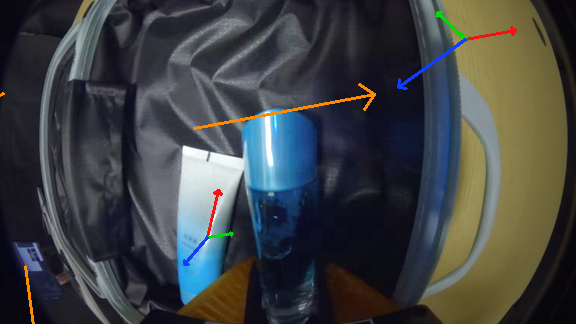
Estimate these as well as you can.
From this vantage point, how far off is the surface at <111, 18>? 13.0 centimeters
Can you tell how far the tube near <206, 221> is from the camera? 13.7 centimeters
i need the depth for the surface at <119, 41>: 14.1 centimeters
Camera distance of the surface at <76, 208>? 12.0 centimeters
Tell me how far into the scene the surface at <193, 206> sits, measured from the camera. 14.0 centimeters
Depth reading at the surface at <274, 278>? 11.7 centimeters
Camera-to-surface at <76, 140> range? 11.6 centimeters
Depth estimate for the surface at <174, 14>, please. 13.6 centimeters
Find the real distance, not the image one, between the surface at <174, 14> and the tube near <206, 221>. 16.1 centimeters
